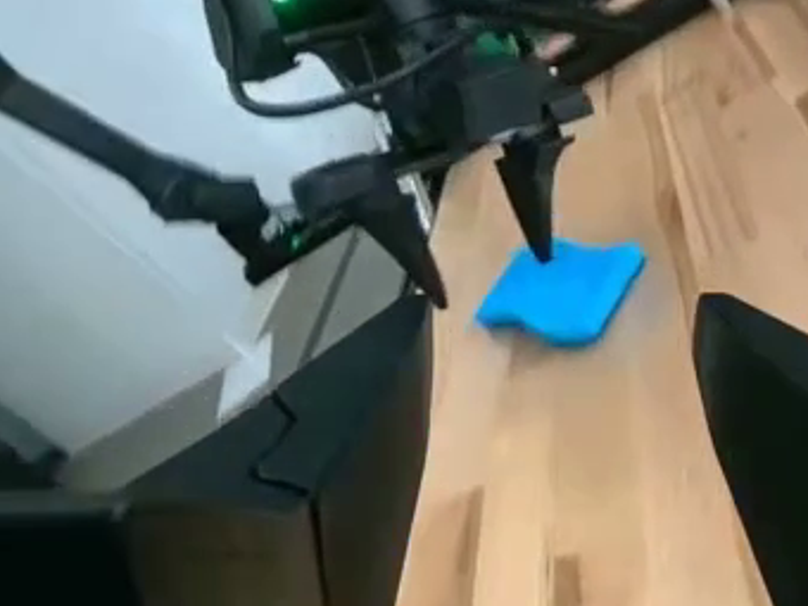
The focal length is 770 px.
[request] How far should I advance the hand so its fingertips are level with the sponge?
[reply] 30.6 centimetres.
